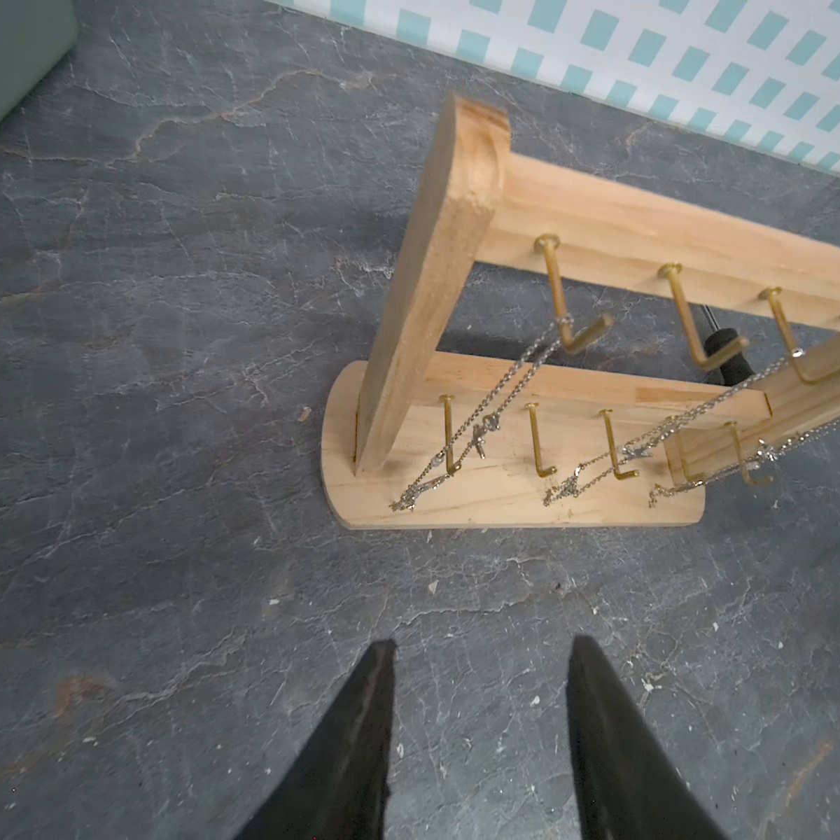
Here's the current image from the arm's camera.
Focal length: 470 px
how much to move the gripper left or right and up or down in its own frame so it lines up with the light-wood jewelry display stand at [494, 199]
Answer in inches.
0.1 inches to the right and 3.1 inches up
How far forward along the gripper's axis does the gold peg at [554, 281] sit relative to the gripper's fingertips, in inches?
about 2.6 inches
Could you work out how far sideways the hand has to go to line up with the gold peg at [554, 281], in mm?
20 millimetres to the right
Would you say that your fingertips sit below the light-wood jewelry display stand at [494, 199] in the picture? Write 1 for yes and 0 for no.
1
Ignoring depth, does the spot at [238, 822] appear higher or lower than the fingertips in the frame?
lower
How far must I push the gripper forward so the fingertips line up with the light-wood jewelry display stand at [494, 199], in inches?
about 1.8 inches
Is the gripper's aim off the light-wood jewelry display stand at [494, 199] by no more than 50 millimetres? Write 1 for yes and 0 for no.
0
